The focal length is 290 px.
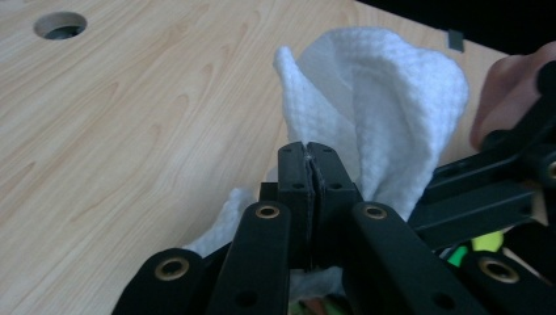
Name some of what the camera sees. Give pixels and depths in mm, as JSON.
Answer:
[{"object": "white cloth", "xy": [386, 99], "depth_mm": 100}]

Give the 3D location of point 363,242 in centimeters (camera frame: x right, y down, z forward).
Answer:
(1.9, 1.8, 6.2)

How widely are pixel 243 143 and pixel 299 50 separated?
14.8cm

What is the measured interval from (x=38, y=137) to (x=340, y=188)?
0.264m

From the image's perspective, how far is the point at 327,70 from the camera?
12.3 cm

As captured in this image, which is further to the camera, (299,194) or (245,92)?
(245,92)

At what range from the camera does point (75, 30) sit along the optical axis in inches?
12.18

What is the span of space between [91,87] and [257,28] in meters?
0.193

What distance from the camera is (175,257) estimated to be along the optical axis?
0.059 meters

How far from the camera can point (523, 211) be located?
0.097 metres

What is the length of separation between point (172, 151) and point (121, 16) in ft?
0.655

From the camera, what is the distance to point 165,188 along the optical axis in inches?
8.71

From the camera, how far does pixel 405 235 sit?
0.202 ft

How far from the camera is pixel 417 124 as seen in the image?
9.3 centimetres

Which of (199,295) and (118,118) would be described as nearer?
(199,295)

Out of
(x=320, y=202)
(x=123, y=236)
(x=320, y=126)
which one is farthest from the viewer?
(x=123, y=236)

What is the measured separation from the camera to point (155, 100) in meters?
0.265

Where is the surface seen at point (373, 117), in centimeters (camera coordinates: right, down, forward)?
(3.4, -1.5, 10.2)
